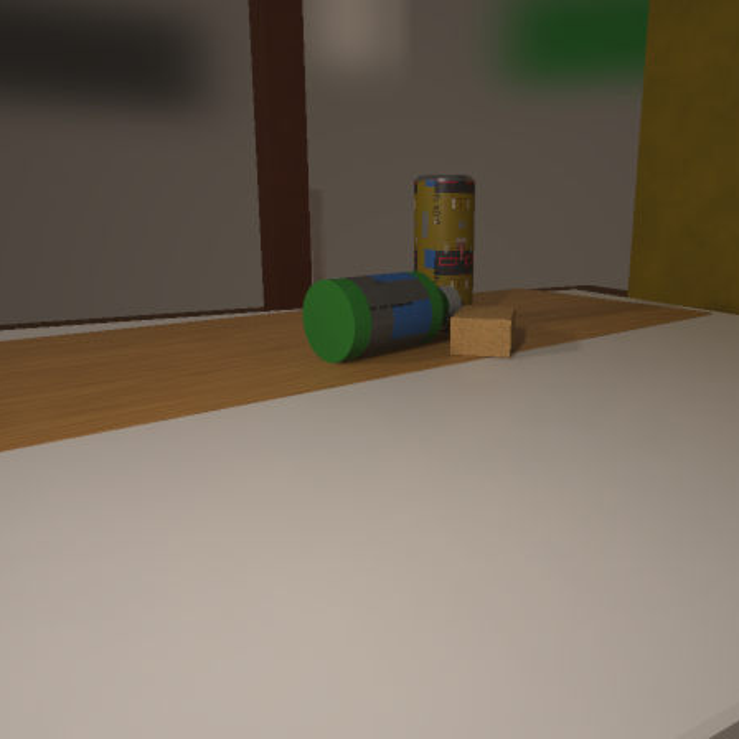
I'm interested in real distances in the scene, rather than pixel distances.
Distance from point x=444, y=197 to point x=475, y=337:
14cm
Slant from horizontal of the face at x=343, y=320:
90°
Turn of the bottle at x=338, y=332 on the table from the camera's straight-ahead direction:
48°
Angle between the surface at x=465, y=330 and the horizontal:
90°
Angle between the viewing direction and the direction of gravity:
76°
